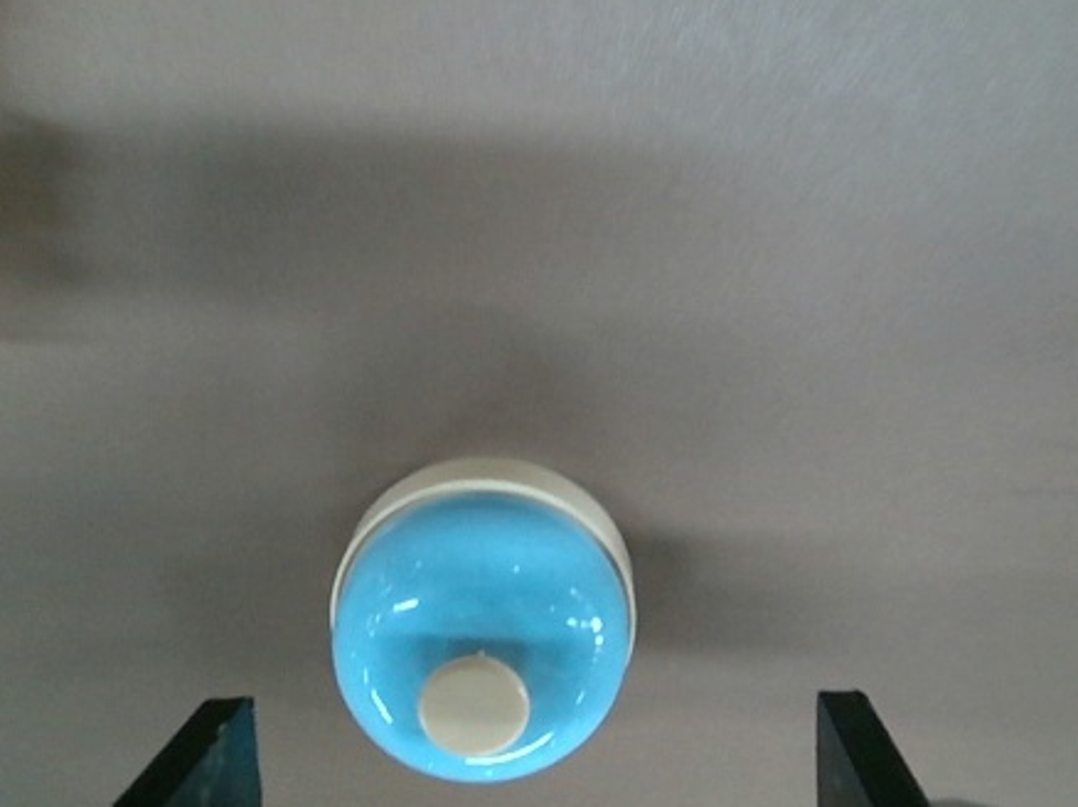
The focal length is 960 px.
The image puts the blue bell at [483, 621] at a depth of 17.2 centimeters.
To fit around the blue bell at [483, 621], the fingers should spread 5.8 centimeters.
